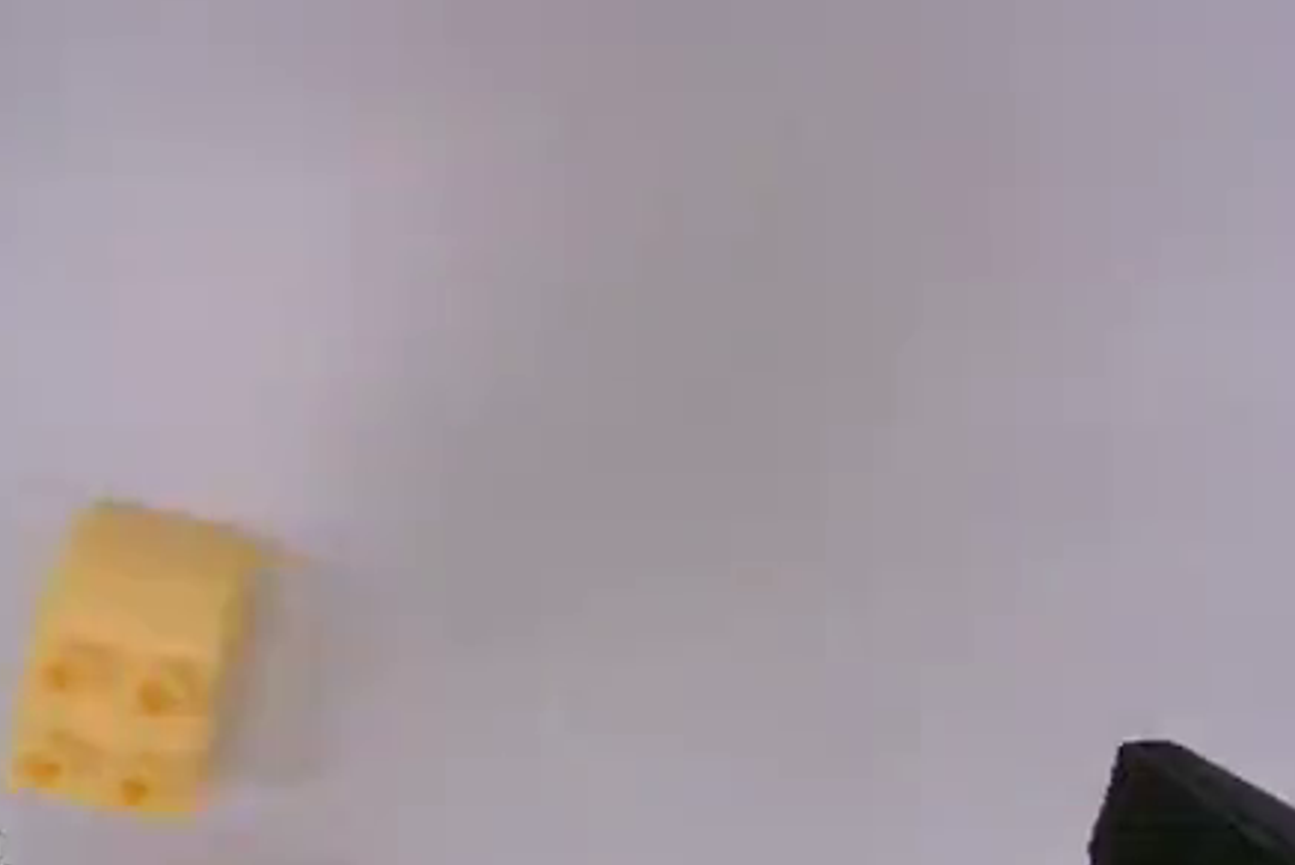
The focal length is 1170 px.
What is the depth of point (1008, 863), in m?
0.216
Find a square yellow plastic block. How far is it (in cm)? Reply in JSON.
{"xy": [147, 593], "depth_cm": 19.1}
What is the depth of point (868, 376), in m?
0.207
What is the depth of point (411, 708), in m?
0.213
